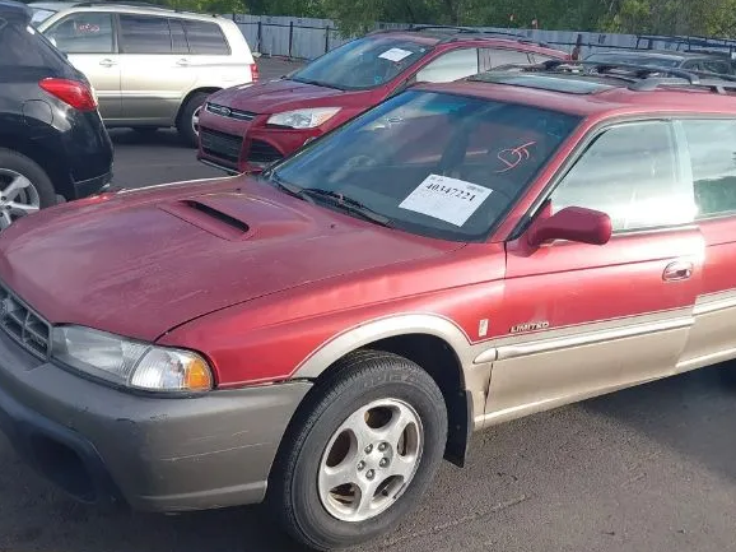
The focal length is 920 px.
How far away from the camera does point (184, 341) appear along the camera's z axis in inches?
112

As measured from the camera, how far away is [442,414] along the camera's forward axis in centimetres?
342

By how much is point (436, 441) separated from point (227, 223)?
117cm

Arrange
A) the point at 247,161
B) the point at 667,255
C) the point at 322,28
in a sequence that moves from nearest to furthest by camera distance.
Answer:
the point at 667,255 → the point at 247,161 → the point at 322,28

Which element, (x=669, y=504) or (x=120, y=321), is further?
(x=669, y=504)

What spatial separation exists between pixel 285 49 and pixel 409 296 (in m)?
38.2

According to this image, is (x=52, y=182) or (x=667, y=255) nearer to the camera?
(x=667, y=255)

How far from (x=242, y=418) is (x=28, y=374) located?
0.73m

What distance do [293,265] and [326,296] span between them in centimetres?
21

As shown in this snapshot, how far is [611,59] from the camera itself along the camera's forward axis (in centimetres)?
1317

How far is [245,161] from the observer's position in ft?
27.0

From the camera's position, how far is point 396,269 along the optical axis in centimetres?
328

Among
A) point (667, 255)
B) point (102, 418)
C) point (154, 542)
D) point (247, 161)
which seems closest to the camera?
point (102, 418)

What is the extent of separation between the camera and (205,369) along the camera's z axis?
2.86 meters

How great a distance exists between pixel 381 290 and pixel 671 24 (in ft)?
116

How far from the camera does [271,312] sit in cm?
297

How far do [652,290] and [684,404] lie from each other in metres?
1.20

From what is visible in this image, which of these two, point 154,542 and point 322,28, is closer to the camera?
point 154,542

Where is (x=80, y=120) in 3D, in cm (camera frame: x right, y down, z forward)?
(-202, -109, 662)

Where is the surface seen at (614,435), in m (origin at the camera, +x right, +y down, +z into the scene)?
(1.21, 0.78, 4.47)

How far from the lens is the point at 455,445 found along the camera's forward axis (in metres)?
3.63

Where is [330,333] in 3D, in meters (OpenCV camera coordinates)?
(-0.12, 0.19, 3.05)

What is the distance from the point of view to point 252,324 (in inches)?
115
